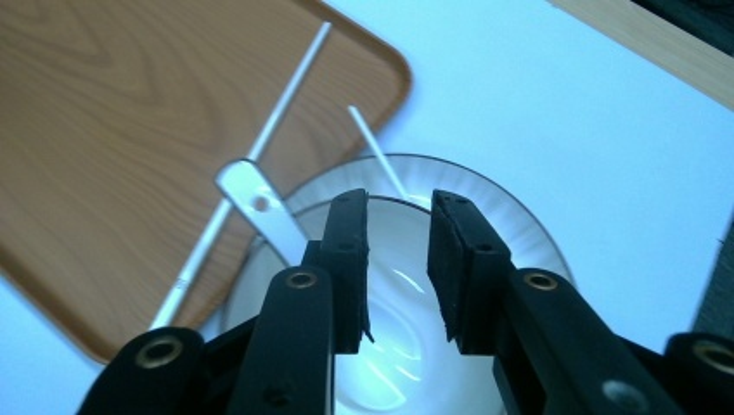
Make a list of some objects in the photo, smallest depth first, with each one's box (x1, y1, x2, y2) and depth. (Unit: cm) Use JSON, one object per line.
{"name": "clear glass bowl", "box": [223, 154, 570, 415], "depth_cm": 18.2}
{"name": "white stick", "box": [151, 22, 331, 330], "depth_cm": 21.3}
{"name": "brown wooden tray", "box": [0, 0, 410, 361], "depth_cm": 24.5}
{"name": "white stick", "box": [348, 105, 409, 201], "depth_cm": 25.6}

